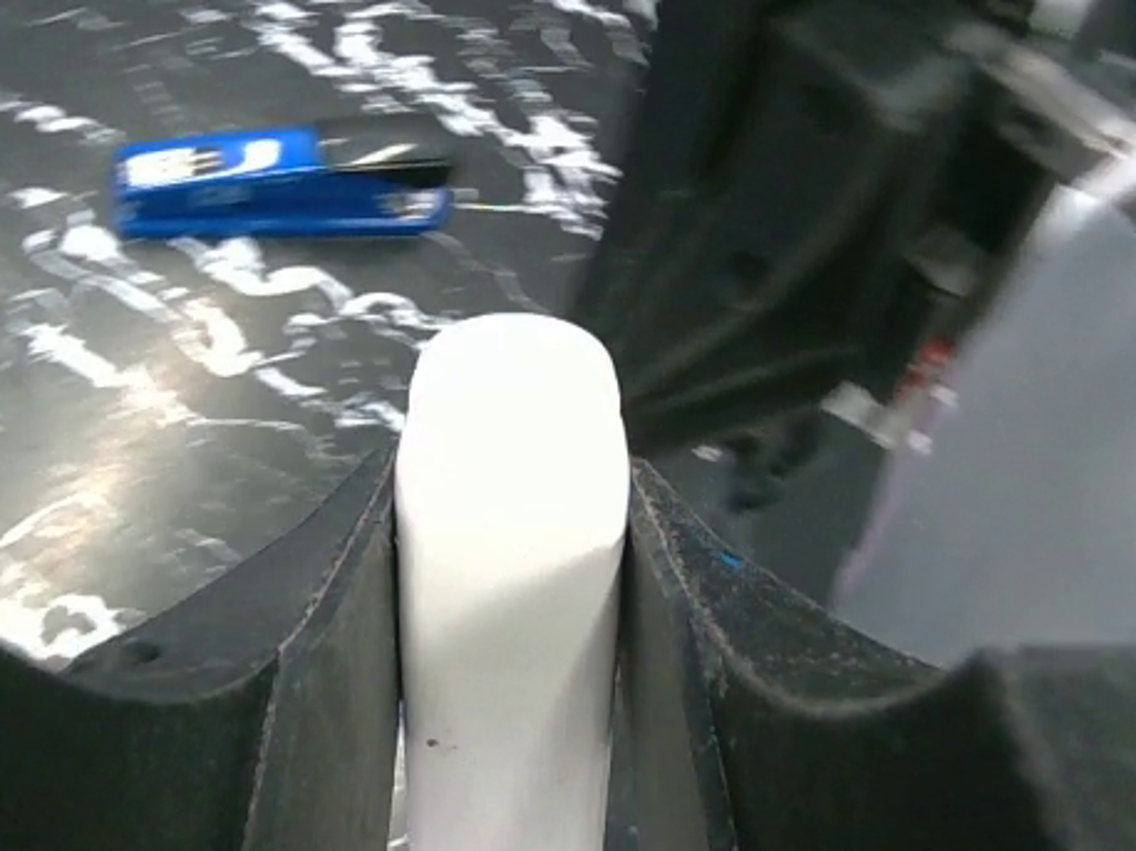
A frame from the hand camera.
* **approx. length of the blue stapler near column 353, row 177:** 14 cm
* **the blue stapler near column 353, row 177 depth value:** 42 cm
